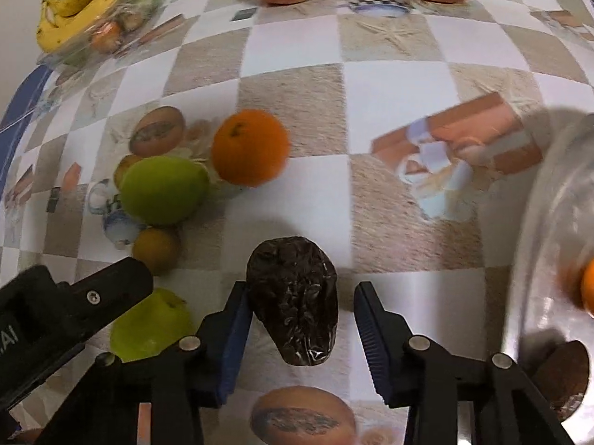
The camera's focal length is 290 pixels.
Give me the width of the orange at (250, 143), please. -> 3.7 cm
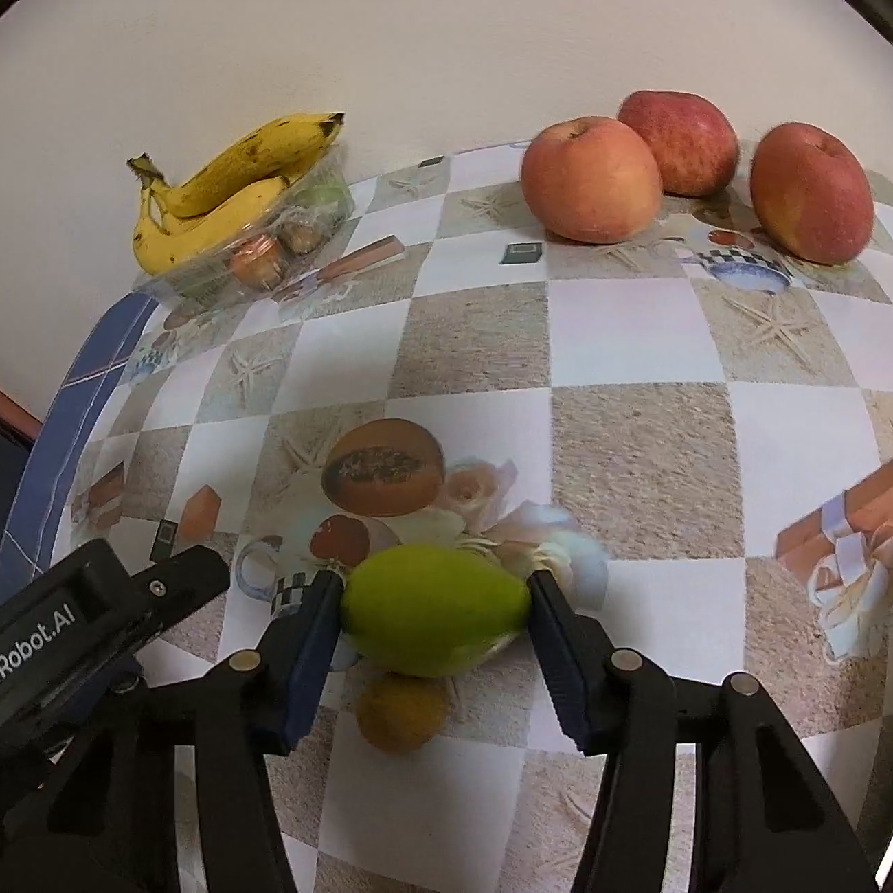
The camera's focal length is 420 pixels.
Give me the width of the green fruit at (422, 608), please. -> 4.9 cm
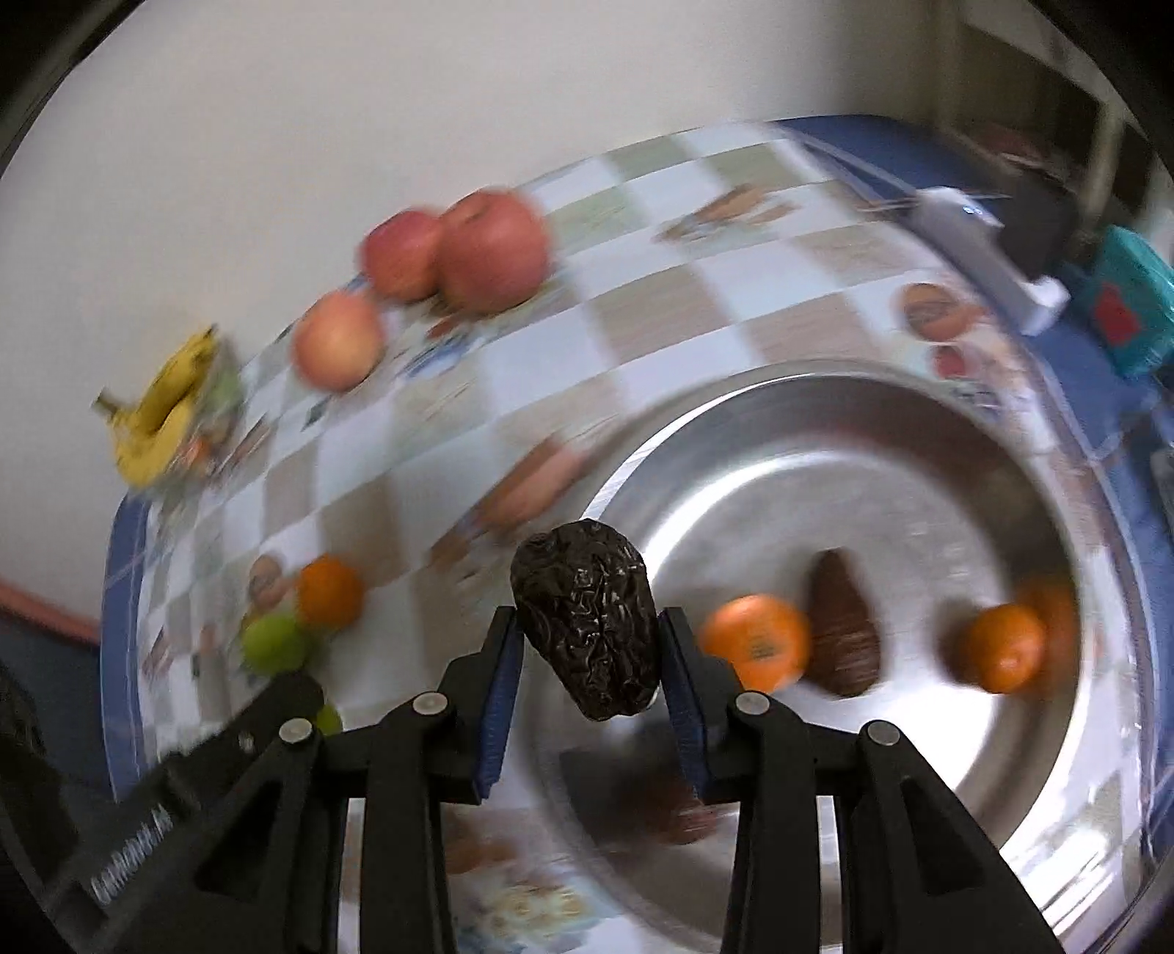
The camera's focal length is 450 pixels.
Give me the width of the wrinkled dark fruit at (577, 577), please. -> 3.3 cm
